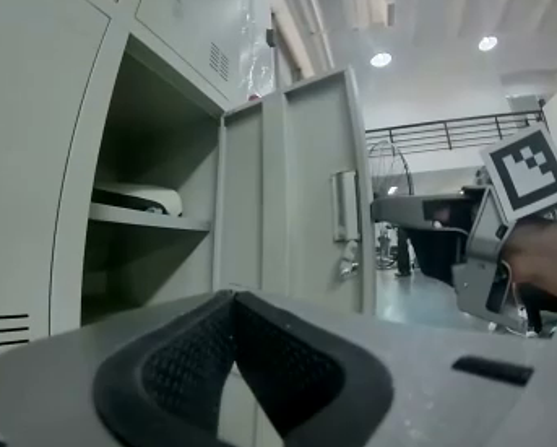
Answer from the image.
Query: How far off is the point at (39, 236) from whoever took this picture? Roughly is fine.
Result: Approximately 15 centimeters
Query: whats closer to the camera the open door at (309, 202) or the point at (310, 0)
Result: The open door at (309, 202)
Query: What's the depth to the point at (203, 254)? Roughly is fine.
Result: Approximately 48 centimeters
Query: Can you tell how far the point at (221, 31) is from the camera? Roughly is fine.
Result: Approximately 42 centimeters
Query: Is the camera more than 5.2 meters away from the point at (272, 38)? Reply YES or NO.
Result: NO
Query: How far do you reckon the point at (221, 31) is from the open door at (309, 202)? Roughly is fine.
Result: Approximately 42 centimeters
